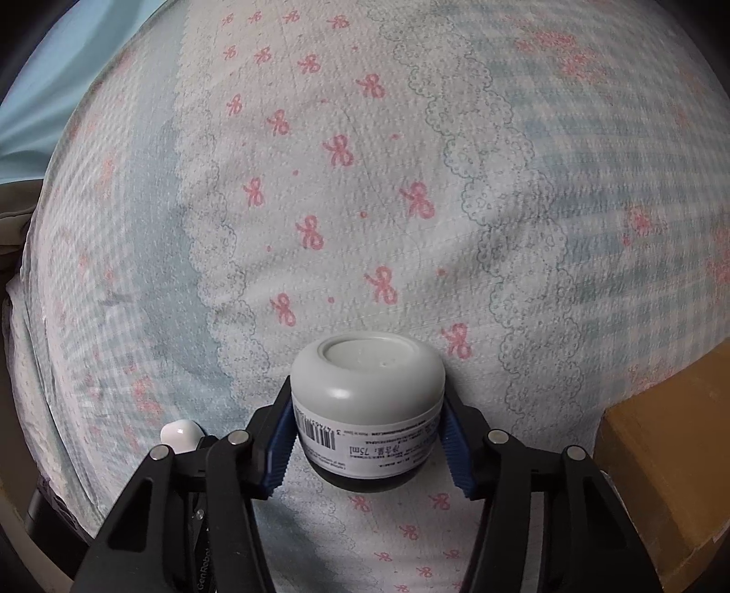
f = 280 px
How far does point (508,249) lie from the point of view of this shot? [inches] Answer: Roughly 3.9 inches
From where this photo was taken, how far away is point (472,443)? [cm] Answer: Roughly 7.3 centimeters
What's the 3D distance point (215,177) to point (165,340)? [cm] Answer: Roughly 11.3 centimeters
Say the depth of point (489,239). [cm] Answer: Roughly 9.9 centimeters
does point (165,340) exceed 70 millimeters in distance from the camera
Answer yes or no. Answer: Yes
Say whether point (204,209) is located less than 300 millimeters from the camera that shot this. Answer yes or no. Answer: Yes
